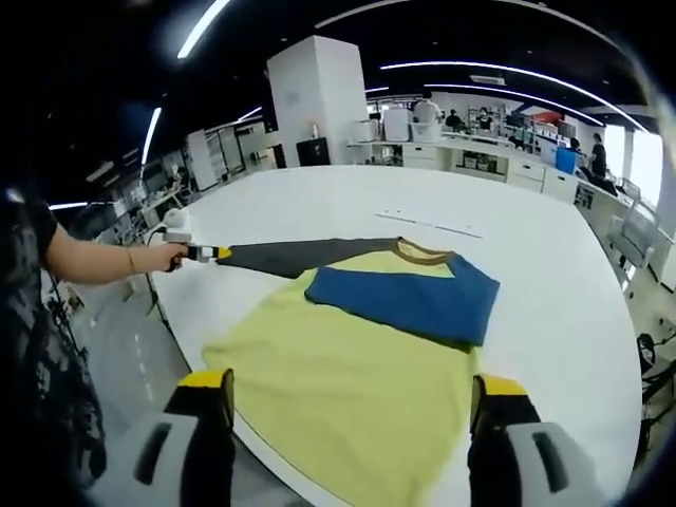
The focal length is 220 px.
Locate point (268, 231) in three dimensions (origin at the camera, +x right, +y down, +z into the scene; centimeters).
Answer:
(-23.8, -11.5, 62.7)

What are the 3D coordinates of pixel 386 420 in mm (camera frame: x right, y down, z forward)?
(40, 163, 200)

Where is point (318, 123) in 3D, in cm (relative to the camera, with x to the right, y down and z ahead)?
(-39.0, -189.0, 238.8)

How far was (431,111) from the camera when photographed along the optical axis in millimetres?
2273

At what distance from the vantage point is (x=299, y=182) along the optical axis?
1.060 meters

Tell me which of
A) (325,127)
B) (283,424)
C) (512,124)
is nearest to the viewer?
(283,424)

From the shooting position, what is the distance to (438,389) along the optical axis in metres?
0.218

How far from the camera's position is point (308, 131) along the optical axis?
8.264 feet

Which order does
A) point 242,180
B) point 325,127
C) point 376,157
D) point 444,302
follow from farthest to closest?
point 376,157
point 325,127
point 242,180
point 444,302

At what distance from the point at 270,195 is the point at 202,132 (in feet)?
17.724

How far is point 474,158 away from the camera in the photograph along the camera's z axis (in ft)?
11.652

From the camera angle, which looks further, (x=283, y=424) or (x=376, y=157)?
(x=376, y=157)

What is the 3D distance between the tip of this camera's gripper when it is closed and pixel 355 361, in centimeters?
15.3

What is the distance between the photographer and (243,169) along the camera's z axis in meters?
4.832

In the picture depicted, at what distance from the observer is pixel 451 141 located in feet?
7.143

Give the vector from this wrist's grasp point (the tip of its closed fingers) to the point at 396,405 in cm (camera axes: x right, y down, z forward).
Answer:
(4.2, 9.5, 8.6)

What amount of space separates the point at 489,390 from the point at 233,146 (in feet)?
20.835

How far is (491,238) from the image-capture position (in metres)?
0.446

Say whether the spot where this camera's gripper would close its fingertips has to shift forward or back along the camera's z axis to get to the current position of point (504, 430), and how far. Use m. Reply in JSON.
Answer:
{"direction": "back", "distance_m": 0.080}

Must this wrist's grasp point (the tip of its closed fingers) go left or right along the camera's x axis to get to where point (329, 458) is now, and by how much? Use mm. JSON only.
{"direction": "left", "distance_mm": 32}

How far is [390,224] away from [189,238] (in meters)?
0.482

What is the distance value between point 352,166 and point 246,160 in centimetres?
493.4

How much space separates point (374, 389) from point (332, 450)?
0.089m

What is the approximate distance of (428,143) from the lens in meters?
1.981

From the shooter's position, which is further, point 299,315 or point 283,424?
point 299,315

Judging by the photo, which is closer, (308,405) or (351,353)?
(308,405)

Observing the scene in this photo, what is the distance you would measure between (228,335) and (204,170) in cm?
586.4
